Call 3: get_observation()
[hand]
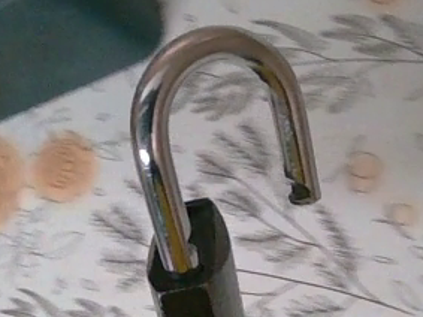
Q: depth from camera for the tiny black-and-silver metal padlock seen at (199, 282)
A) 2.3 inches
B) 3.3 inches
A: B
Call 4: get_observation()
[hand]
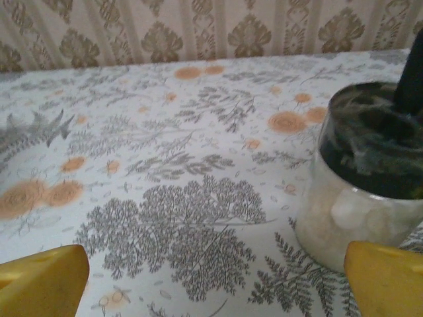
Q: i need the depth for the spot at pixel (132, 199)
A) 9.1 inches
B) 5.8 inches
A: A
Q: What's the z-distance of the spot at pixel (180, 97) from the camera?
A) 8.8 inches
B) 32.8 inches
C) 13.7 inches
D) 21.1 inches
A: C
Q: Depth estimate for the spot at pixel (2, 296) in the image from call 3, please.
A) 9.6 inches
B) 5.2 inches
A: A
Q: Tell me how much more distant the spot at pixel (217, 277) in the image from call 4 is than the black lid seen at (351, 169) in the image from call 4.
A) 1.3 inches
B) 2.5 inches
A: B
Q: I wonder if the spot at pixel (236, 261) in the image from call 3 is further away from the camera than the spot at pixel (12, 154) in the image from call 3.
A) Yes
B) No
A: B
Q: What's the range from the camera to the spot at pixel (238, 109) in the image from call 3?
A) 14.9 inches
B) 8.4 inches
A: B
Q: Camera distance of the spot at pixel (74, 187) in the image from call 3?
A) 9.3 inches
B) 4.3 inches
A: A
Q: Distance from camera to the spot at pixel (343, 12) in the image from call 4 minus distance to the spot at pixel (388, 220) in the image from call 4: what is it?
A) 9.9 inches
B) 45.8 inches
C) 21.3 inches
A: A
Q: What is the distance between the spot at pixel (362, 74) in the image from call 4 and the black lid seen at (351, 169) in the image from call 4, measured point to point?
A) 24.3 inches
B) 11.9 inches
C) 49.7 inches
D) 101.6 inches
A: B
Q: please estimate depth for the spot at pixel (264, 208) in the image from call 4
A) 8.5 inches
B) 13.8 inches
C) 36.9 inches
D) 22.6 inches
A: A
